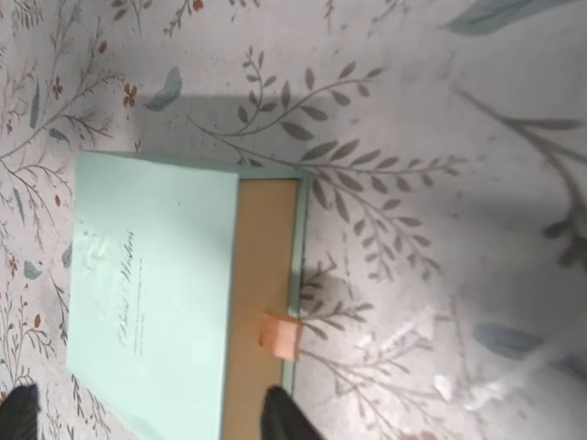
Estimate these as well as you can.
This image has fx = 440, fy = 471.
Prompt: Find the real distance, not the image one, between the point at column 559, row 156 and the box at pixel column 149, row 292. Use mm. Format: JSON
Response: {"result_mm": 114}

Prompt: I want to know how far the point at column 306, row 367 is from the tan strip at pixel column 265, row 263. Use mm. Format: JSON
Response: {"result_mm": 38}

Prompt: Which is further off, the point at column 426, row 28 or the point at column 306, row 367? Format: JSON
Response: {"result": "point at column 306, row 367"}

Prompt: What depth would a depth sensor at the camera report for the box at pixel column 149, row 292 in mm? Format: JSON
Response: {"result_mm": 146}

